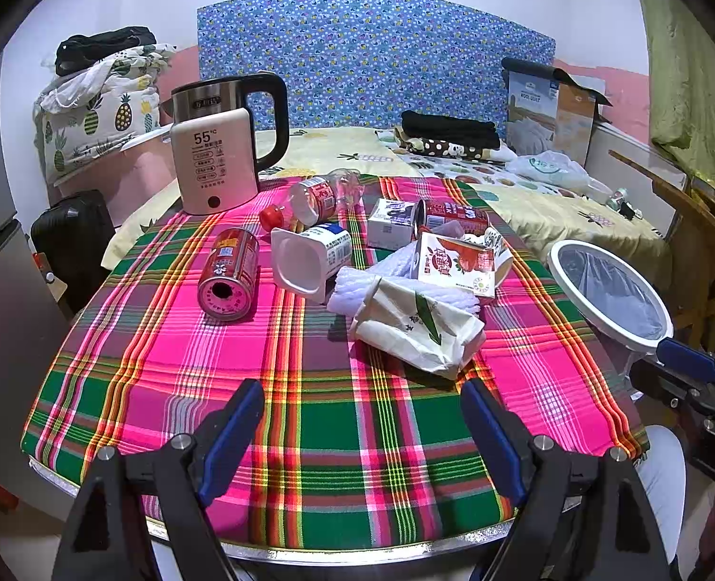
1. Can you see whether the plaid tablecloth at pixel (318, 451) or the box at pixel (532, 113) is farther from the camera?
The box is further.
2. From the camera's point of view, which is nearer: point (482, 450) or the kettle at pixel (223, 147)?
It's point (482, 450).
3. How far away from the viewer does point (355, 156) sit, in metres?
It's about 0.988 m away.
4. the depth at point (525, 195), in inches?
Approximately 31.4 in.
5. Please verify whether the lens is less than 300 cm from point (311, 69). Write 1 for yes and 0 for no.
1
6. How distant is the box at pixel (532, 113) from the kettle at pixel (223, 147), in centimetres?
That's roughly 141.6 cm.
